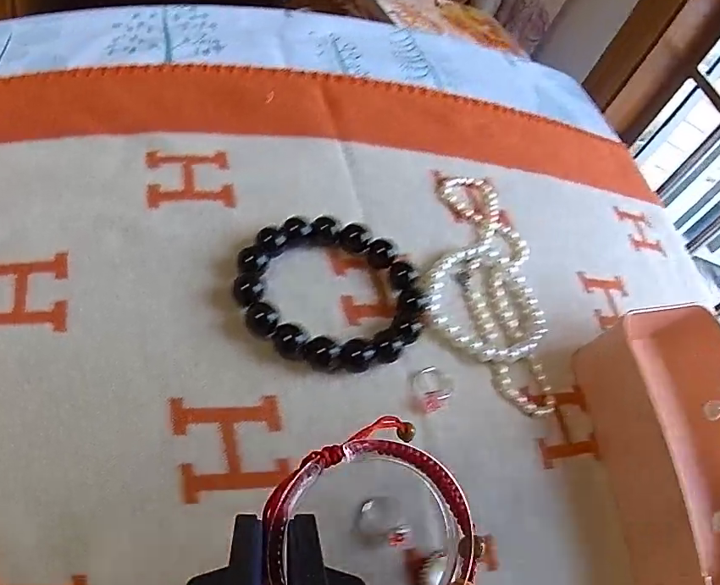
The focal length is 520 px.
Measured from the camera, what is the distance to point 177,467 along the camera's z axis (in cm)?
18.5

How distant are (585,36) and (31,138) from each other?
93.8 centimetres

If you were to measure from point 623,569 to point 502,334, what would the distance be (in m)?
0.15

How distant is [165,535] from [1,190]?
7.90 inches

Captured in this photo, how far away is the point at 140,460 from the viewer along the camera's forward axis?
0.596 feet

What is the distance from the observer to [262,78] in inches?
13.12

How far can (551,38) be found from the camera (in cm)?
92.3

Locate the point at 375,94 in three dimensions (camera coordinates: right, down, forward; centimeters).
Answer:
(1.6, -14.4, 36.0)

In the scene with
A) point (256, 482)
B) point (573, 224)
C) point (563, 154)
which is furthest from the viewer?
point (563, 154)

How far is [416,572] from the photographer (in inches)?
7.61

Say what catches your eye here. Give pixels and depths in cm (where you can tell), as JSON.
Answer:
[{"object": "small ring", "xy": [433, 386]}, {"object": "red bracelet", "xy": [378, 530]}, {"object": "black bead bracelet", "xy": [327, 301]}, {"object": "blanket", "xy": [13, 352], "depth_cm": 18.6}]

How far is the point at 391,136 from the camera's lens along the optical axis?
33.7 cm

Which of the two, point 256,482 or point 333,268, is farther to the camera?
point 333,268

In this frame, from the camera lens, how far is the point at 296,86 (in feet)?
1.11

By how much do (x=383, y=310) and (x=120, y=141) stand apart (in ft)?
0.57

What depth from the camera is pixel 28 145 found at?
24.9 centimetres

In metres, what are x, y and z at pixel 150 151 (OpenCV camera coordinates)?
(-0.112, -0.083, 0.269)

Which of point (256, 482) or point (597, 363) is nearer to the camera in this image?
point (256, 482)
